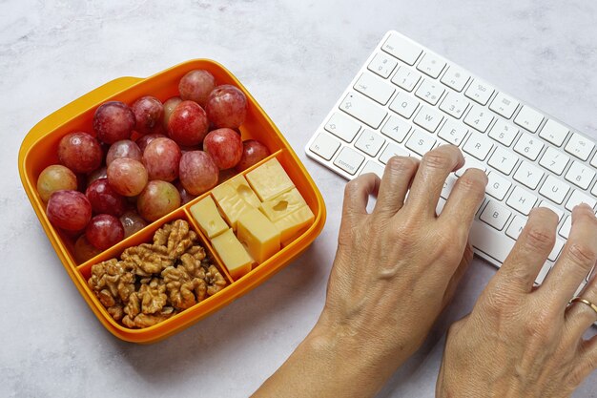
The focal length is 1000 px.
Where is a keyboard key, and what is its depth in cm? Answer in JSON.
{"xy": [363, 110], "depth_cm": 66.9}
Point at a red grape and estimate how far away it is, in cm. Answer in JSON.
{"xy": [188, 124], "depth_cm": 63.8}
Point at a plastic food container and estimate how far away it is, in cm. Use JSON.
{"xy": [161, 88], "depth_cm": 66.6}
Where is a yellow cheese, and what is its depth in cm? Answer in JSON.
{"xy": [258, 235], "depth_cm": 61.1}
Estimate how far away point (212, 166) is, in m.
0.63
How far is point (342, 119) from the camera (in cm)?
67.0
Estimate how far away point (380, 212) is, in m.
0.61
